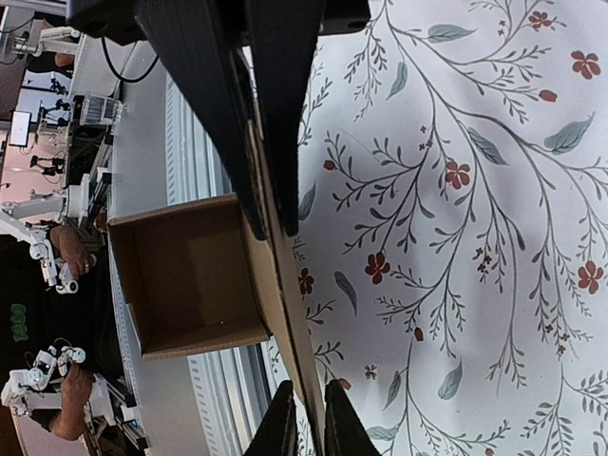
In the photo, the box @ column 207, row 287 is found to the left of the gripper.
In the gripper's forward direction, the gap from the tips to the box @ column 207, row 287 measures 16.0 cm.
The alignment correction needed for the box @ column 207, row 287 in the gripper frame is 8.5 cm left and 7.3 cm down.
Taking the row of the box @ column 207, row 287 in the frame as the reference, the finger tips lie below it.
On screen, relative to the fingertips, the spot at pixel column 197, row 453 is lower.
